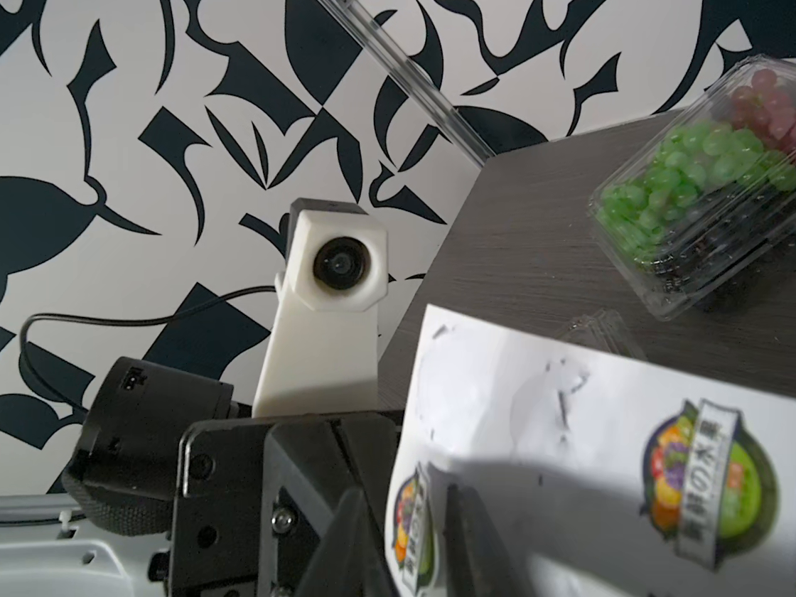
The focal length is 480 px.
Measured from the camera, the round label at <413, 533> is 9 cm away.
